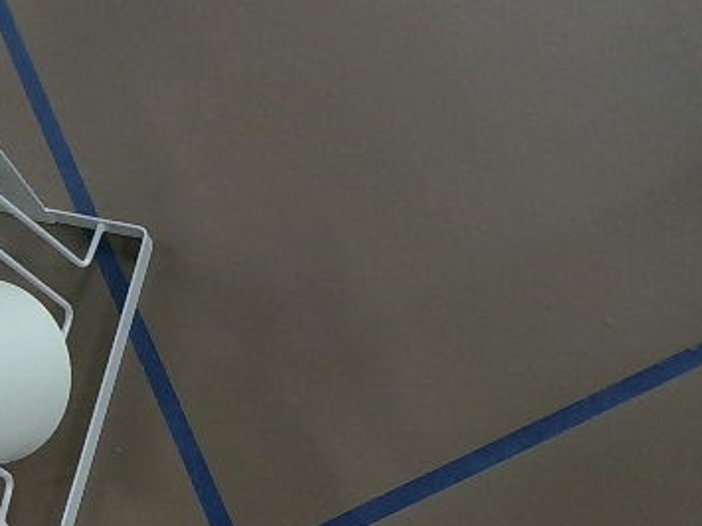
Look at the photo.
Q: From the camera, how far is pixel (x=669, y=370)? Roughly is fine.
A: 44 cm
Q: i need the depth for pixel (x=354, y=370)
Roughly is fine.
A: 44 cm
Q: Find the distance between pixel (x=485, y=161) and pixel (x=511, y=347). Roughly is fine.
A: 10 cm
